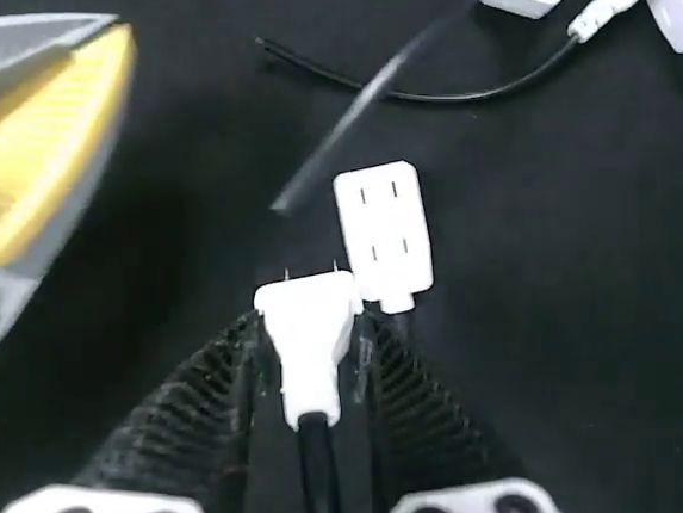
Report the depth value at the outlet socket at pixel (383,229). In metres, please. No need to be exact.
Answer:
approximately 0.20 meters
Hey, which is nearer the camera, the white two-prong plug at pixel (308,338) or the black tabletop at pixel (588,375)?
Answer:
the white two-prong plug
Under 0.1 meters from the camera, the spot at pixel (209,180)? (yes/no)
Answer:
no
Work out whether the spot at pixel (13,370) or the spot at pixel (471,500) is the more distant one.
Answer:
the spot at pixel (13,370)
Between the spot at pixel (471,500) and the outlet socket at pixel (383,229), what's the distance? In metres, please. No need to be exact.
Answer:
approximately 0.13 meters
